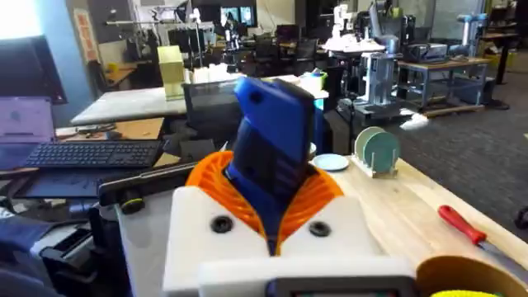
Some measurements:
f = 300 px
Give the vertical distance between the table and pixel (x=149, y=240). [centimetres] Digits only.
24.9
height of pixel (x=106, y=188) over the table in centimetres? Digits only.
30.4
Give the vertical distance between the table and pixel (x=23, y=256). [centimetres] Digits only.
17.9
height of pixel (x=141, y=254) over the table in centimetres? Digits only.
23.9
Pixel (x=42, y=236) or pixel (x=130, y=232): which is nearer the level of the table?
pixel (x=42, y=236)
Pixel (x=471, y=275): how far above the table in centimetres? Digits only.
7.3
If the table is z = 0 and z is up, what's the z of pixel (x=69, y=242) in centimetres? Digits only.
20.1
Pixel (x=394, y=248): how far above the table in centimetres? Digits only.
0.0
